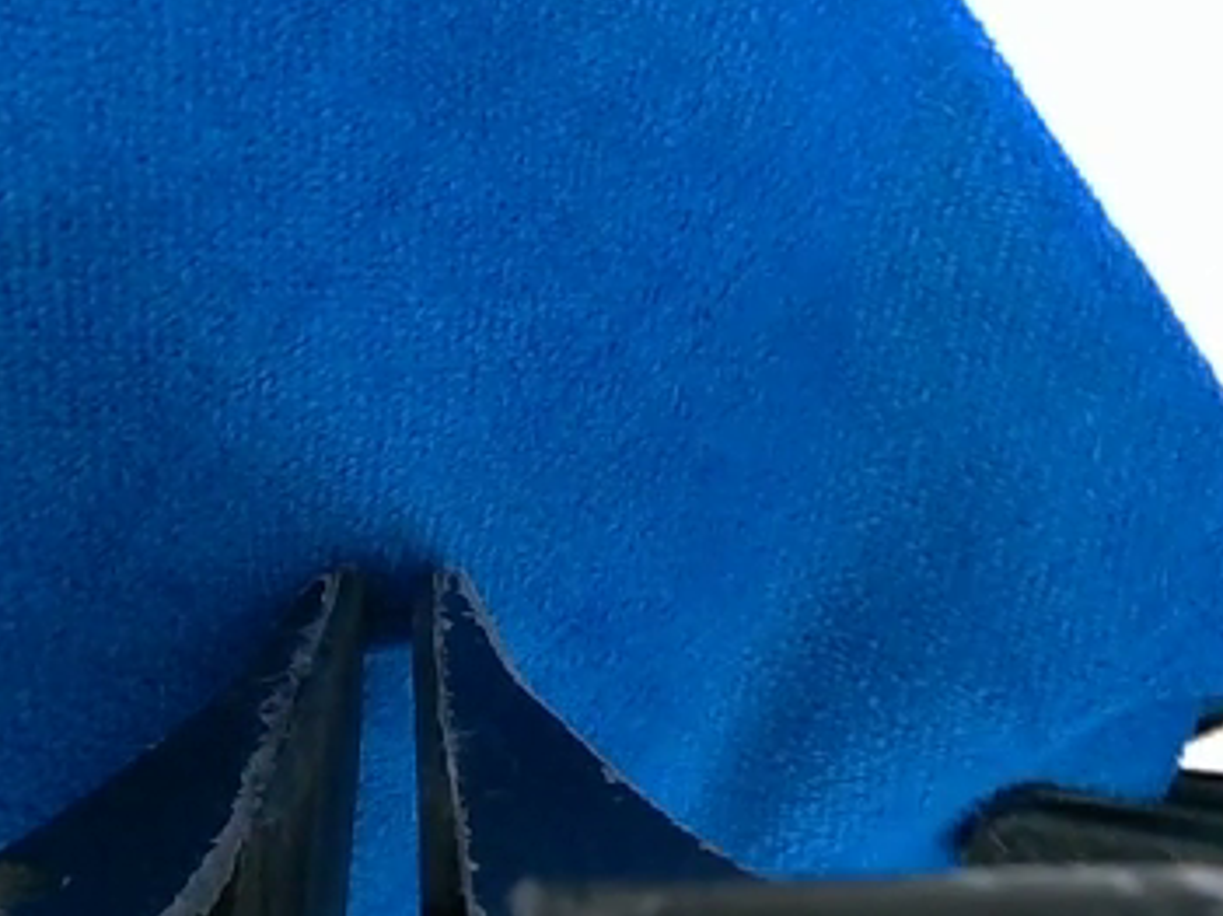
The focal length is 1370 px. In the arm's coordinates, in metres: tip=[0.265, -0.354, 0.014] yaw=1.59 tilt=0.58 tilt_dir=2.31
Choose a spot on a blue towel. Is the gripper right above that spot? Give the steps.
Blue towel: at (82, 78)
Where the gripper would land: (391, 585)
Gap right in the image ≈ -0.028 m
Gap up in the image ≈ 0.061 m
Image right, in the arm's axes = (cos(yaw), sin(yaw)) = (cos(1.59), sin(1.59)) = (-0.019, 1.000)
Image up, in the arm's axes = (-sin(yaw), cos(yaw)) = (-1.000, -0.019)
Move = gap right × image right + gap up × image up = -0.028 × (-0.019, 1.000) + 0.061 × (-1.000, -0.019) = (-0.060, -0.029) m
Goal = tip + move = (0.265, -0.354) + (-0.060, -0.029) = (0.205, -0.383) m
Length of the move = √((-0.060)² + (-0.029)²) = 0.067 m
Lined up (within 0.02 m)? 0.067 ≥ 0.02, so no
